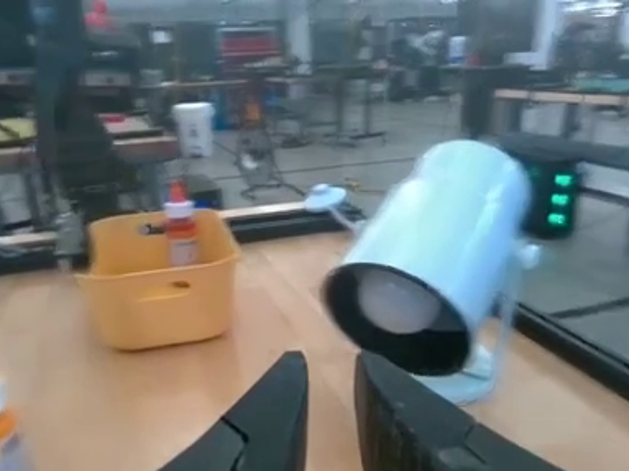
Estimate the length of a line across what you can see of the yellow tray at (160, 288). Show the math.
Physical span ≈ 13.1 cm
Edge pixels: (84, 294), (237, 261)
Apparent span = √((237 − 84)² + (294 − 261)²) = 157 px
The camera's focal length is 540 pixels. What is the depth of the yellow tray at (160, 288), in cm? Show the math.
Distance from the camera = focal length × physical span ÷ apparent span = 540 × 13.1 ÷ 157 = 45.1 cm
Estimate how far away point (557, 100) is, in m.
3.254
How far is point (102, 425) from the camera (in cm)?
37.7
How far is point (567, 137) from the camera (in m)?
3.236
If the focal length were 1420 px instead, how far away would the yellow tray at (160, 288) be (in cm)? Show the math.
Distance from the camera = focal length × physical span ÷ apparent span = 1420 × 13.1 ÷ 157 = 118.5 cm
